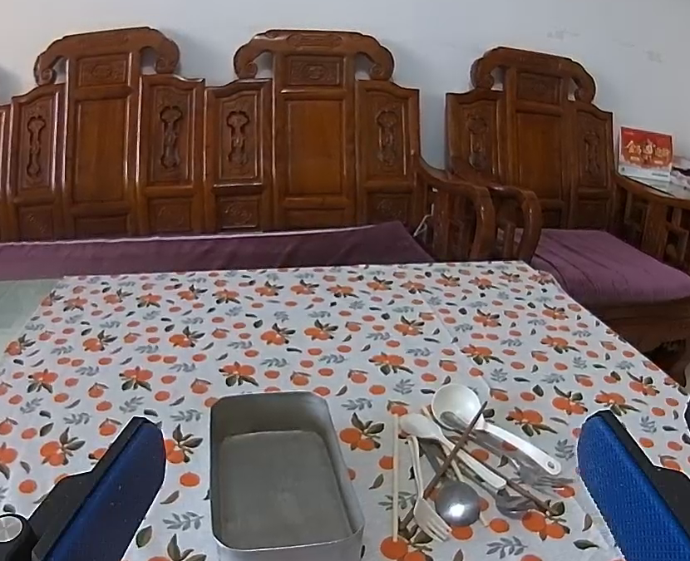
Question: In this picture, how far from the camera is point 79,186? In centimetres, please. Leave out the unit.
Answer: 151.1

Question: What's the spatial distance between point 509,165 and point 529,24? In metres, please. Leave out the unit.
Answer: 0.566

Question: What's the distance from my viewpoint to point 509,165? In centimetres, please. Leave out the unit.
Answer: 172.6

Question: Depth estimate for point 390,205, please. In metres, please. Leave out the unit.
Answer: 1.687

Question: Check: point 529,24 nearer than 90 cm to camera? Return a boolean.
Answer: False

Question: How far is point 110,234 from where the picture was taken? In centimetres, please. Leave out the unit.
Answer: 155.0

